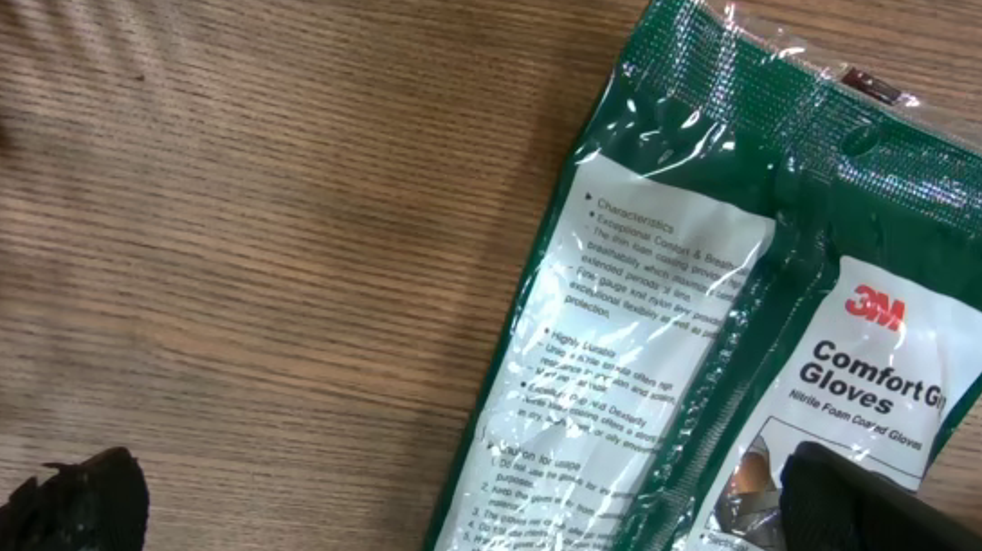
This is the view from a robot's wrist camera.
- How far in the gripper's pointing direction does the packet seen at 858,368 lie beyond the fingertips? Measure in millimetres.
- 57 millimetres
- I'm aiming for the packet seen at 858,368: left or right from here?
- right
